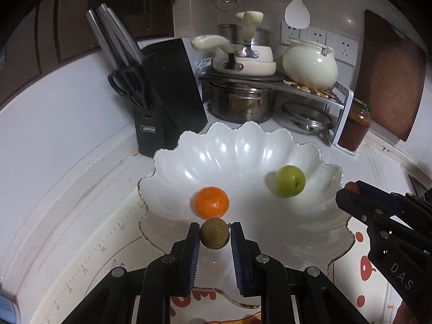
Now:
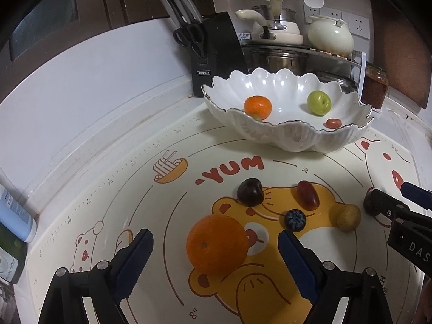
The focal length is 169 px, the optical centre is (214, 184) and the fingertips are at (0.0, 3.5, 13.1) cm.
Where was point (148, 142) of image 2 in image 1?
[94, 239]
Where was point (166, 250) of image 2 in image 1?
out of view
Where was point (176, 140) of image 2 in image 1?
[121, 243]
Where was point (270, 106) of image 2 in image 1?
[226, 204]
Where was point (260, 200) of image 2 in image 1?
out of view
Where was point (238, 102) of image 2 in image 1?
[190, 183]
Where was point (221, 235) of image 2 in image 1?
out of view
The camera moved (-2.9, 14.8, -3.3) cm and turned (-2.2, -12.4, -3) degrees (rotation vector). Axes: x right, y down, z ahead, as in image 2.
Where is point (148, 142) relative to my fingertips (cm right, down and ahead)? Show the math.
Match in image 1: (94, 239)
Lens distortion: too large to triangulate
Estimated depth ≈ 28.4 cm
Right of the camera ≈ -12.1 cm
Down from the camera ≈ -7.6 cm
Offset = (right, down, depth) - fingertips = (-12.1, -7.6, 28.4) - (0.0, 3.5, 13.1) = (-12.1, -11.1, 15.3) cm
Between the fingers? no
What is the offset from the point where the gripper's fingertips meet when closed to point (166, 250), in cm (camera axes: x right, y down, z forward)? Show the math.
Match in image 1: out of view, so can't triangulate
Estimated depth ≈ 14.8 cm
Right of the camera ≈ -4.6 cm
Down from the camera ≈ 6.3 cm
Offset = (right, down, depth) - fingertips = (-4.6, 6.3, 14.8) - (0.0, 3.5, 13.1) = (-4.6, 2.8, 1.7) cm
Between the fingers? no
